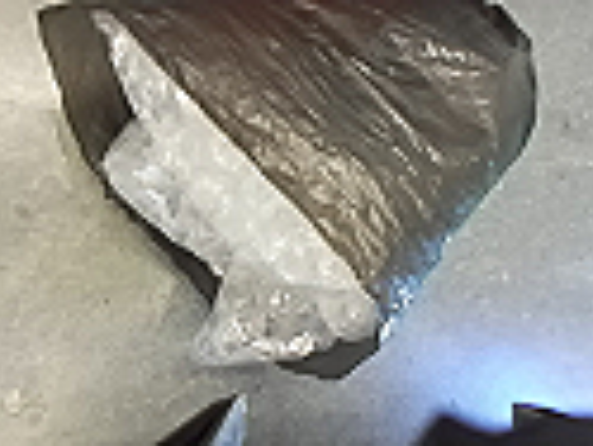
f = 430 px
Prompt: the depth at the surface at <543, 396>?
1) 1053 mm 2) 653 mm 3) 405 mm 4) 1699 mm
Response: 2

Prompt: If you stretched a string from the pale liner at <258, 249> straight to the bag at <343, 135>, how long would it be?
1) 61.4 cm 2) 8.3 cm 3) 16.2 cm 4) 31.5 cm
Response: 2

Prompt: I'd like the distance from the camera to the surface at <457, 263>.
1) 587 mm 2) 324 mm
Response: 1

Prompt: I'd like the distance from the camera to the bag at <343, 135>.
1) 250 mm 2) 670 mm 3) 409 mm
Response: 1

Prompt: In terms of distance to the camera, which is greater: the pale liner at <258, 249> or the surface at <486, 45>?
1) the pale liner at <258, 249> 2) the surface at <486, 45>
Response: 2

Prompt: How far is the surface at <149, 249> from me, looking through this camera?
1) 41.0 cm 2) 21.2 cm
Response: 1

